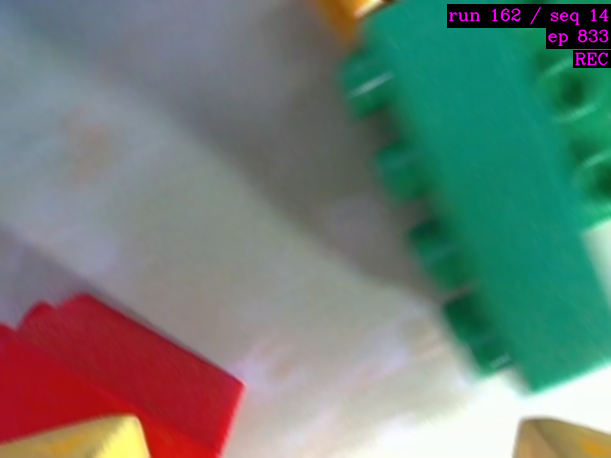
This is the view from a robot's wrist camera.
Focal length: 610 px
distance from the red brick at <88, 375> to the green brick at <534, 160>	7.7 centimeters.
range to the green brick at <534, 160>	8.9 centimeters.
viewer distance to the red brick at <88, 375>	9.8 centimeters.
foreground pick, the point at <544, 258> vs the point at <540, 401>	The point at <544, 258>.
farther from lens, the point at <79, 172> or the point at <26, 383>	The point at <79, 172>.
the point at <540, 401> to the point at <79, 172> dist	10.5 centimeters.
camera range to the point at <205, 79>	11.9 centimeters.
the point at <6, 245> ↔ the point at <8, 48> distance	3.9 centimeters.
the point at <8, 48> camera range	11.9 centimeters.
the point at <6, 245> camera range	12.3 centimeters.
